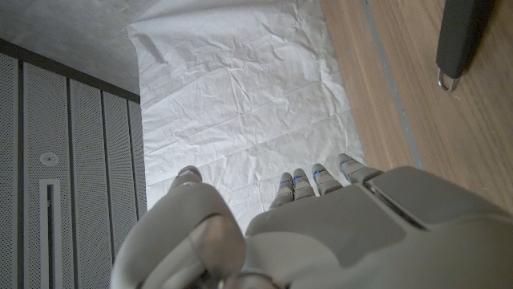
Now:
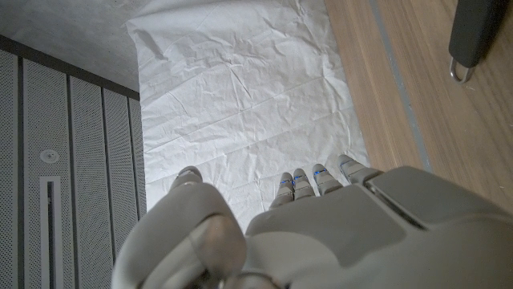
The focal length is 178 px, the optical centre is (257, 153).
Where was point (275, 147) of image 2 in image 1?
[274, 149]
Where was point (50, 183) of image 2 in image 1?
[49, 186]
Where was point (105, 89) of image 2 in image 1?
[105, 92]
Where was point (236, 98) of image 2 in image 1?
[236, 101]
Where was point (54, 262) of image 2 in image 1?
[53, 265]
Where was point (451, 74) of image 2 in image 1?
[439, 83]
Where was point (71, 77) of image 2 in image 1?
[71, 80]
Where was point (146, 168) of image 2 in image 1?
[146, 171]
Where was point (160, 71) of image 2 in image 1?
[161, 74]
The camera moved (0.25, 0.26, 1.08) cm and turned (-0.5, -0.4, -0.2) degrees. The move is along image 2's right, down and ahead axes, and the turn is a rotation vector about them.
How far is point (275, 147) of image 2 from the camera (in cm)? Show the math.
In image 1: (274, 149)
Lens distortion: small
With the camera's turn undone = (274, 149) rotated by (0.5, 0.4, 0.2) degrees = (275, 148)
Disparity in y = 148 - 147 = 1 px, too small to triangulate
Depth ≈ 58.5 cm
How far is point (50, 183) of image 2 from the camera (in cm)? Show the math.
In image 1: (49, 186)
Lens distortion: small
With the camera's turn undone = (49, 186) rotated by (0.5, 0.4, 0.2) degrees = (52, 183)
Disparity in x = 52 - 50 = 2 px, too small to triangulate
Depth ≈ 99.3 cm
